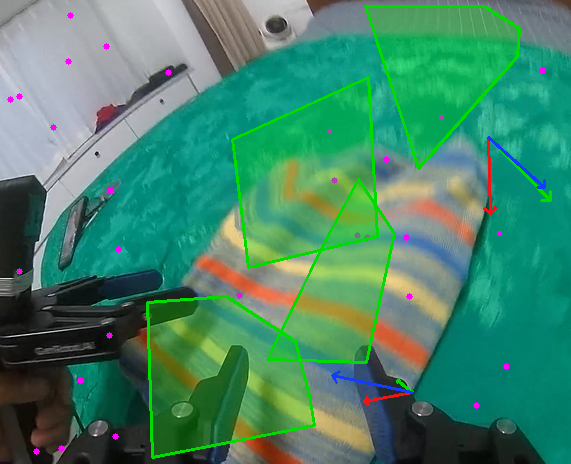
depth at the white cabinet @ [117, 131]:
169.2 cm
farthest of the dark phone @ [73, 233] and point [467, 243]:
the dark phone @ [73, 233]
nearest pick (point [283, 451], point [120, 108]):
point [283, 451]
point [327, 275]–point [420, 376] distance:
8.3 cm
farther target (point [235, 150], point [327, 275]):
point [235, 150]
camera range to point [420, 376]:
12.9 cm
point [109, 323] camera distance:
13.8 cm
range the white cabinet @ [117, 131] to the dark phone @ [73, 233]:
157.1 cm
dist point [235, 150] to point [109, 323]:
32.8 cm
